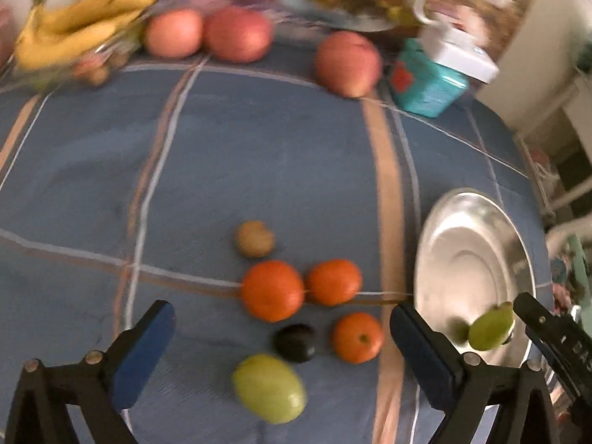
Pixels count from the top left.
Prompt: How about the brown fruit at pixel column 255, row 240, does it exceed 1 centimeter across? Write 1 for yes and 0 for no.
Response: 1

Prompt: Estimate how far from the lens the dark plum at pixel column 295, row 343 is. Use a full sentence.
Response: From the viewpoint of this photo, the dark plum at pixel column 295, row 343 is 0.156 meters away.

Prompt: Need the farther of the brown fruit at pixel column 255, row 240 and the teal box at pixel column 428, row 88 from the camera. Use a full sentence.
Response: Of the two, the brown fruit at pixel column 255, row 240 and the teal box at pixel column 428, row 88, the farther is the teal box.

